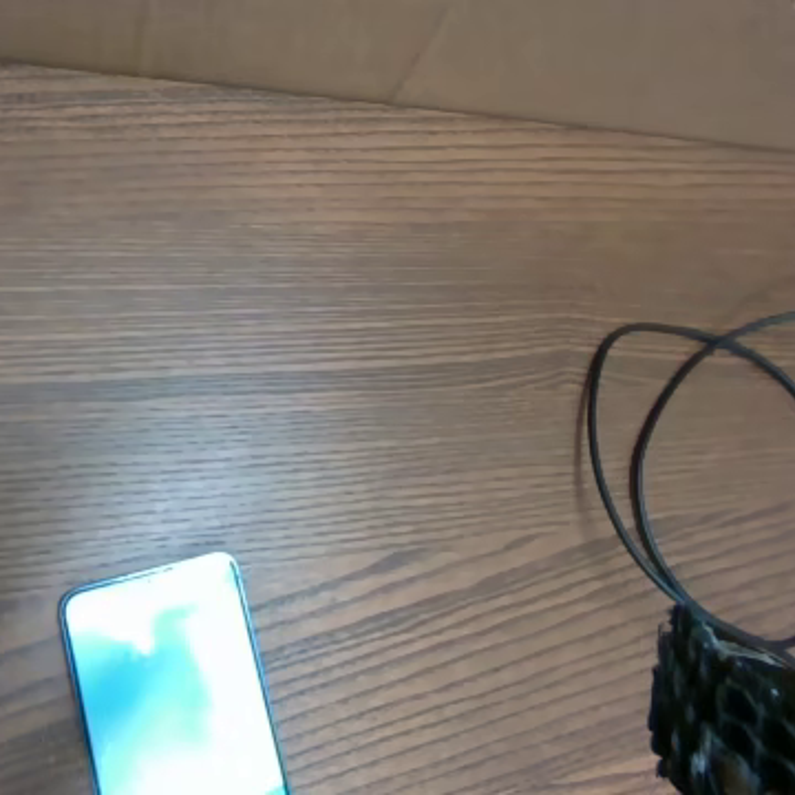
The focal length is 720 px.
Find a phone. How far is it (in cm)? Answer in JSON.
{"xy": [157, 630], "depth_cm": 30.1}
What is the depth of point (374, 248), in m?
0.39
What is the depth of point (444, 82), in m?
0.41
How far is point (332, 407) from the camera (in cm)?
36.3
